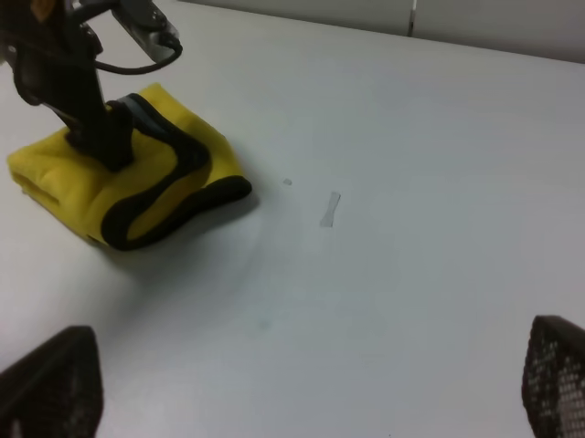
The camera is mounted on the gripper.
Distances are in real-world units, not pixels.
As the crow flies, the spot at [130, 308] to the spot at [328, 26] is 16 inches.
As the crow flies, the spot at [395, 260] to the spot at [257, 408] is 6 inches.
As the crow flies, the spot at [71, 192] to the spot at [398, 255] is 10 inches.
The scene depth at the spot at [257, 408] is 14 inches.
The depth of the spot at [130, 308] is 16 inches.
In this photo, of the spot at [3, 165] and the spot at [398, 255], the one closer to the camera is the spot at [398, 255].
Looking at the spot at [328, 26] and the spot at [71, 192], what sits nearer the lens is the spot at [71, 192].
The spot at [395, 260] lies at roughly 17 inches from the camera.
